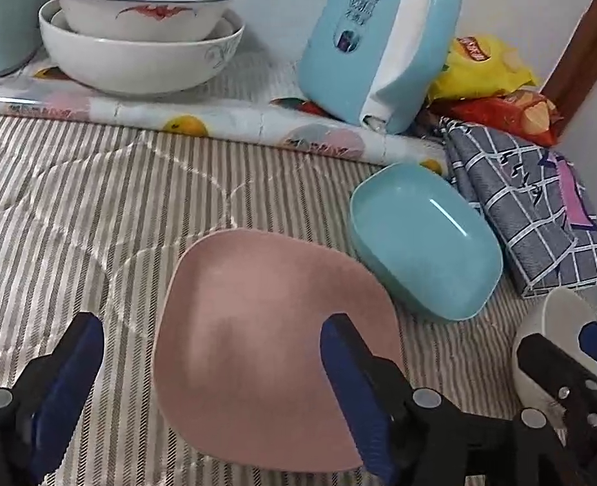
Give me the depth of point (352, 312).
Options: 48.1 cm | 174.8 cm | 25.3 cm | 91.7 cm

25.3 cm

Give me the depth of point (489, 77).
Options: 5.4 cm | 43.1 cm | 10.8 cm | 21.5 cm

43.1 cm

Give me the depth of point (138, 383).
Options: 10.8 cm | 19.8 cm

19.8 cm

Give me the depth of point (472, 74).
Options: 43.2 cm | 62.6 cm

43.2 cm

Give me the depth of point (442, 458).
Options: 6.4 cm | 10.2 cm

6.4 cm

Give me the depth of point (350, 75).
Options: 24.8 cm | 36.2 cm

36.2 cm

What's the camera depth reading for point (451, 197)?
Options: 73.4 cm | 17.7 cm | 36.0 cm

36.0 cm

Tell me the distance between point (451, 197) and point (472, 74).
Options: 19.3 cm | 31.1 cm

19.3 cm

